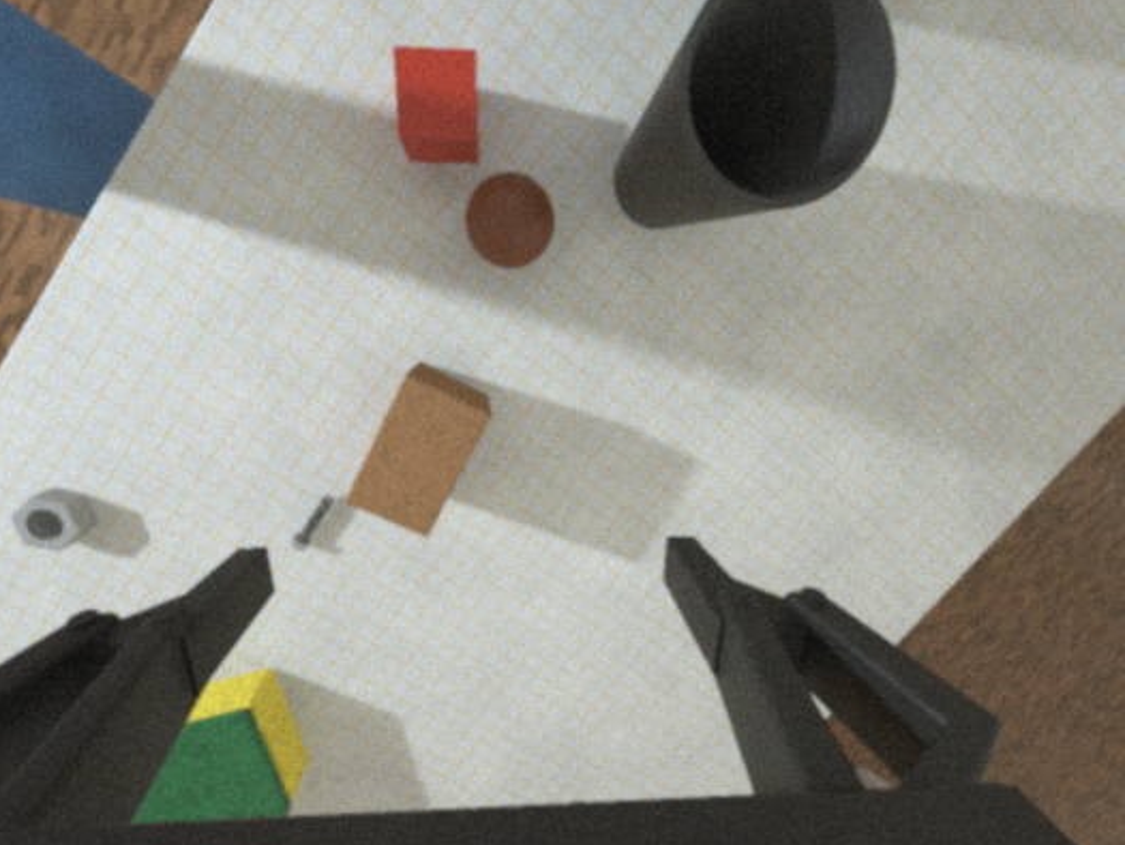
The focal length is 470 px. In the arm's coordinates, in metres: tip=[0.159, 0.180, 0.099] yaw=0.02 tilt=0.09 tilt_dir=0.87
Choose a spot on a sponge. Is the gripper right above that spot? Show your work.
Sponge: at (232, 755)
Spot straight below the gripper: (474, 434)
Error right in the image ≈ -0.126 m
Error up in the image ≈ -0.156 m
Image right, in the arm's axes = (cos(yaw), sin(yaw)) = (cos(0.02), sin(0.02)) = (1.000, 0.020)
Image up, in the arm's axes = (-sin(yaw), cos(yaw)) = (-0.020, 1.000)
Move = error right × image right + error up × image up = -0.126 × (1.000, 0.020) + (-0.156) × (-0.020, 1.000) = (-0.123, -0.159) m
Goal = tip + move = (0.159, 0.180) + (-0.123, -0.159) = (0.036, 0.021) m
Length of the move = √((-0.123)² + (-0.159)²) = 0.201 m
Lined up (within 0.02 m)? 0.201 ≥ 0.02, so no
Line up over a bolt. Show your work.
Bolt: at (311, 524)
Spot straight below the gripper: (474, 434)
Error right in the image ≈ -0.085 m
Error up in the image ≈ -0.043 m
Image right, in the arm's axes = (cos(yaw), sin(yaw)) = (cos(0.02), sin(0.02)) = (1.000, 0.020)
Image up, in the arm's axes = (-sin(yaw), cos(yaw)) = (-0.020, 1.000)
Move = error right × image right + error up × image up = -0.085 × (1.000, 0.020) + (-0.043) × (-0.020, 1.000) = (-0.084, -0.045) m
Goal = tip + move = (0.159, 0.180) + (-0.084, -0.045) = (0.075, 0.135) m
Length of the move = √((-0.084)² + (-0.045)²) = 0.095 m
Already lined up (within 0.02 m)? 0.095 ≥ 0.02, so no
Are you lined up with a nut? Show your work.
Nut: at (46, 526)
Spot straight below the gripper: (474, 434)
Error right in the image ≈ -0.212 m
Error up in the image ≈ -0.039 m
Image right, in the arm's axes = (cos(yaw), sin(yaw)) = (cos(0.02), sin(0.02)) = (1.000, 0.020)
Image up, in the arm's axes = (-sin(yaw), cos(yaw)) = (-0.020, 1.000)
Move = error right × image right + error up × image up = -0.212 × (1.000, 0.020) + (-0.039) × (-0.020, 1.000) = (-0.211, -0.043) m
Goal = tip + move = (0.159, 0.180) + (-0.211, -0.043) = (-0.052, 0.137) m
Length of the move = √((-0.211)² + (-0.043)²) = 0.215 m
Lined up (within 0.02 m)? 0.215 ≥ 0.02, so no
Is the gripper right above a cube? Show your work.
Cube: at (438, 104)
Spot straight below the gripper: (474, 434)
Error right in the image ≈ -0.009 m
Error up in the image ≈ 0.143 m
Image right, in the arm's axes = (cos(yaw), sin(yaw)) = (cos(0.02), sin(0.02)) = (1.000, 0.020)
Image up, in the arm's axes = (-sin(yaw), cos(yaw)) = (-0.020, 1.000)
Move = error right × image right + error up × image up = -0.009 × (1.000, 0.020) + 0.143 × (-0.020, 1.000) = (-0.012, 0.143) m
Goal = tip + move = (0.159, 0.180) + (-0.012, 0.143) = (0.147, 0.323) m
Length of the move = √((-0.012)² + 0.143²) = 0.144 m
Lined up (within 0.02 m)? 0.144 ≥ 0.02, so no
